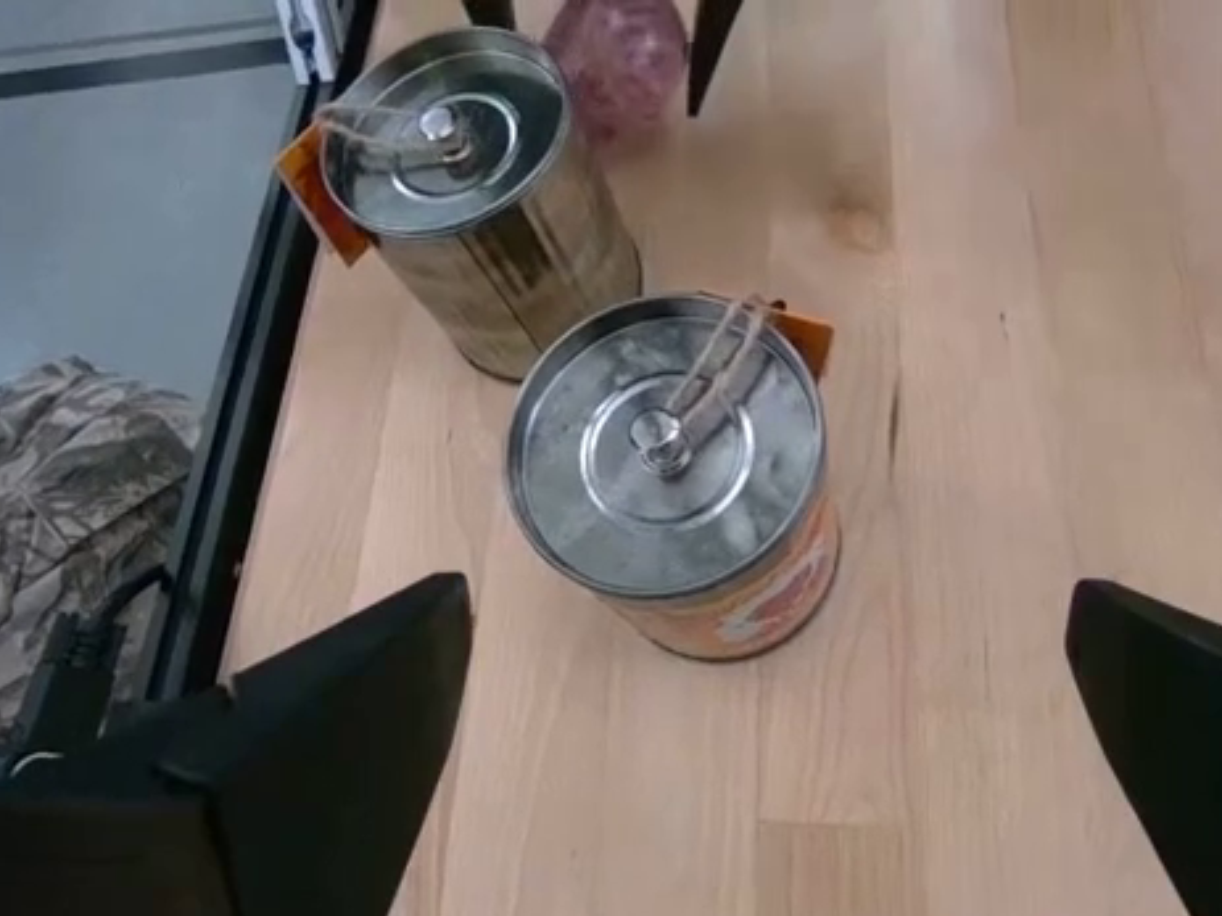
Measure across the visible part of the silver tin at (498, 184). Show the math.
Physical size: about 6.5 cm
Edge pixels: (390, 262), (576, 129)
Apparent size = sqrt((576 - 390)^2 + (262 - 129)^2) = 229 px
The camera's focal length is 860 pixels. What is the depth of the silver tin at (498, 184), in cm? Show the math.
Distance = focal length * physical size / apparent size = 860 * 6.5 / 229 = 24.4 cm
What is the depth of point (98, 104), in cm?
152.9
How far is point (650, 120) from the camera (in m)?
0.319
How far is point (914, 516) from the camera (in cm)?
26.9
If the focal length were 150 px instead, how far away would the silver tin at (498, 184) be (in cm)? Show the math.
Distance = focal length * physical size / apparent size = 150 * 6.5 / 229 = 4.3 cm
